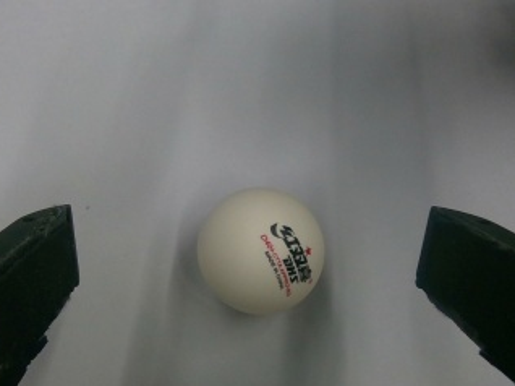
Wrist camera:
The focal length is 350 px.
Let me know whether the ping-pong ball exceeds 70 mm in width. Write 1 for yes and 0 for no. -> 0
